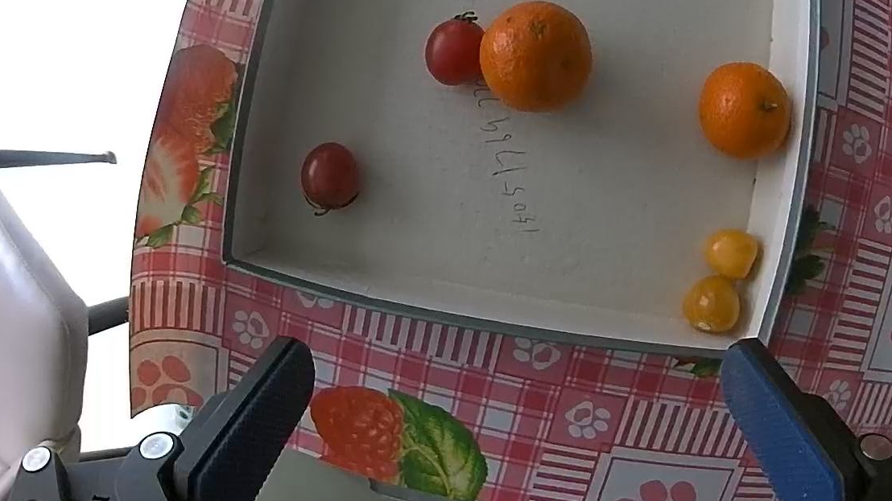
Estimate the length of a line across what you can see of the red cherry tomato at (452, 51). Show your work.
True size ≈ 2.6 cm
Endpoints: (451, 85), (455, 18)
Apparent size = sqrt((455 - 451)^2 + (85 - 18)^2) = 67 px
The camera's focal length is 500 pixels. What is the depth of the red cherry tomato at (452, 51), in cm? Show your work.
Distance from the camera = focal length * true size / apparent size = 500 * 2.6 / 67 = 19.4 cm
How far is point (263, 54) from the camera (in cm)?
17.0
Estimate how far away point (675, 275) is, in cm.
20.1
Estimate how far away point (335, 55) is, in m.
0.20
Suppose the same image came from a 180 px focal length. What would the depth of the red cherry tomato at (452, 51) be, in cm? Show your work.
Distance from the camera = focal length * true size / apparent size = 180 * 2.6 / 67 = 7.0 cm
